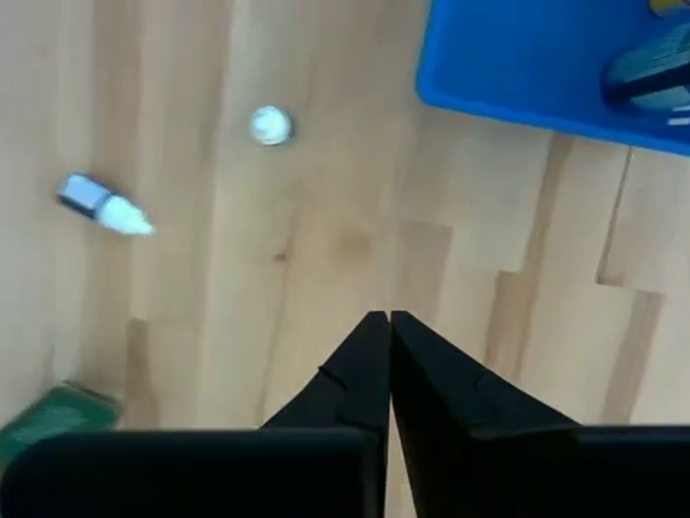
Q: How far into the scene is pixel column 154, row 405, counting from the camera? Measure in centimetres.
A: Roughly 28.5 cm
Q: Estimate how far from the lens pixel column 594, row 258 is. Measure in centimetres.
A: Roughly 26.3 cm
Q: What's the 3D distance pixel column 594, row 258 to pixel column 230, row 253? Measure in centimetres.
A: Roughly 20.8 cm
